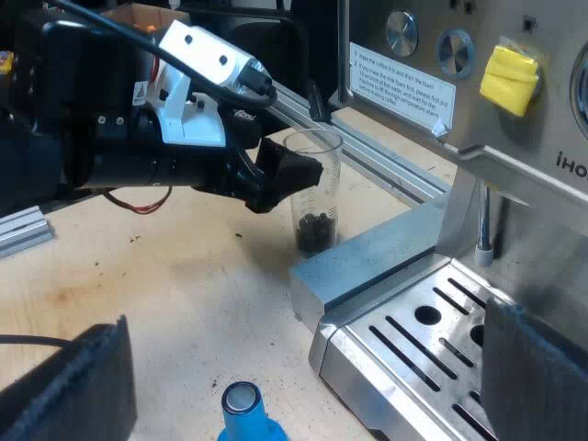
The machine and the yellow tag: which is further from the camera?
The machine
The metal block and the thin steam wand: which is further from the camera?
The metal block
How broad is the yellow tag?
2.0 centimeters
